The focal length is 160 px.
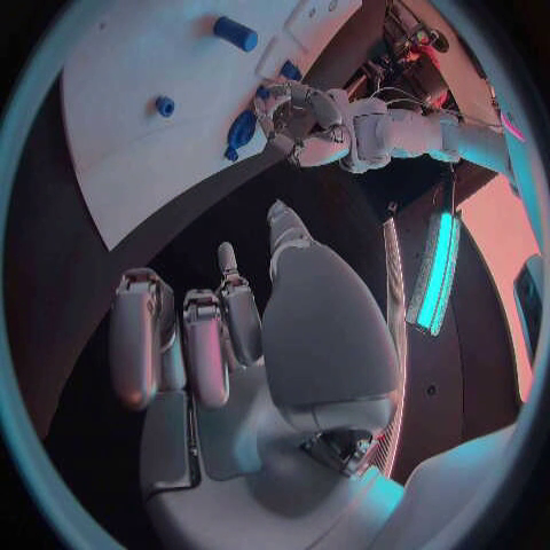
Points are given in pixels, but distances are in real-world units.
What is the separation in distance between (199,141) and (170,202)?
9.5 centimetres

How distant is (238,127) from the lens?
0.205 meters

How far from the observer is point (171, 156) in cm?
14.6

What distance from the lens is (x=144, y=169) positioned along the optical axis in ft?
0.398

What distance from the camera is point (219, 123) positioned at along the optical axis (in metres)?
0.174

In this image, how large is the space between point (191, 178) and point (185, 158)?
47mm

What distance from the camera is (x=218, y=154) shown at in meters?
0.230

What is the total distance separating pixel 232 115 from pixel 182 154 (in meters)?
0.089

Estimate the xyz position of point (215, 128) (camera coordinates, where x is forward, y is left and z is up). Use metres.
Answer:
(0.178, 0.080, 0.171)

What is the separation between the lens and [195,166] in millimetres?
204

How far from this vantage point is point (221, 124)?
0.588 ft

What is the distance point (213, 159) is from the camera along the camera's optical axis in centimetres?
23.1

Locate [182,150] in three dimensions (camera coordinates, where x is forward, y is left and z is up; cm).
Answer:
(15.7, 11.5, 13.0)

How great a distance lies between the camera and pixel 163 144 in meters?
0.122

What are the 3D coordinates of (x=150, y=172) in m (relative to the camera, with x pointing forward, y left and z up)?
(0.133, 0.142, 0.096)
